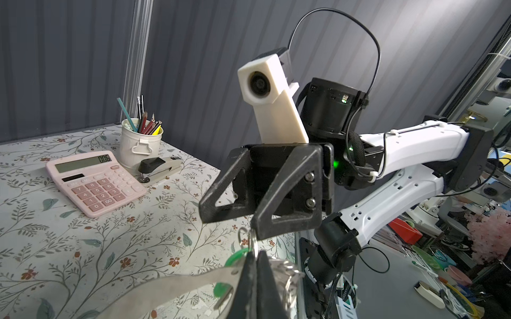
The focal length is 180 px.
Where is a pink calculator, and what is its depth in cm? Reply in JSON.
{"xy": [89, 176], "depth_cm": 38.2}
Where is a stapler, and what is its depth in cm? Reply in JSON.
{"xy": [157, 168], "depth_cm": 46.4}
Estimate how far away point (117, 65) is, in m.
0.601
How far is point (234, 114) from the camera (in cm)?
66.0
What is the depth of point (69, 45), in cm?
46.0
